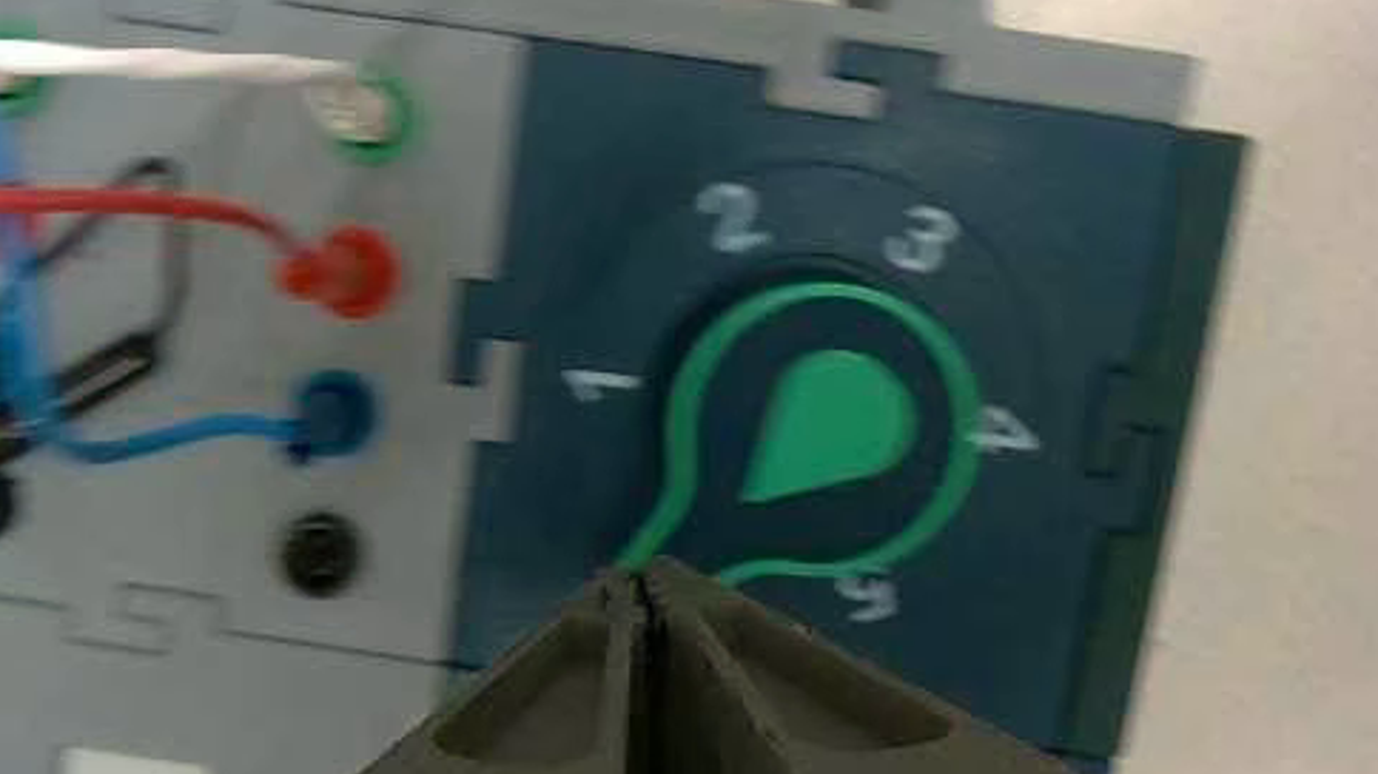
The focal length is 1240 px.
Q1. open gripper how much for the knob, in m? Roughly is fine.
A1. Something like 0.04 meters.

Q2. What's the range from the camera to the blue panel, in m? Roughly is fine.
A2. 0.19 meters.

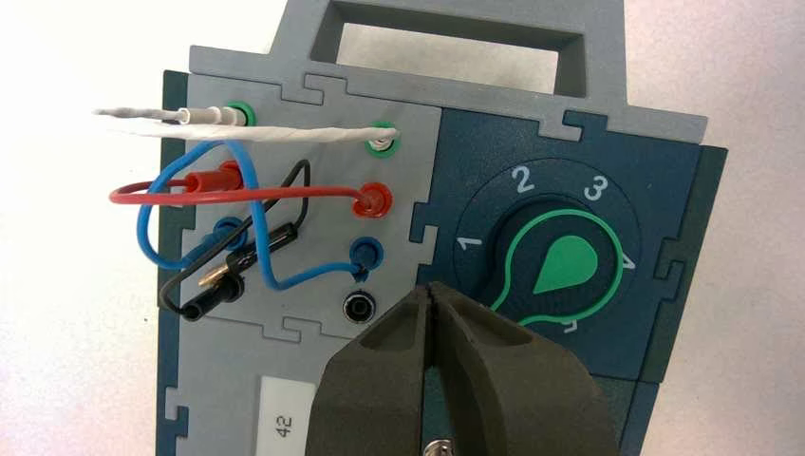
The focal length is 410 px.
Q3. What's the range from the camera to the black socket, in m? Roughly is fine.
A3. 0.17 meters.

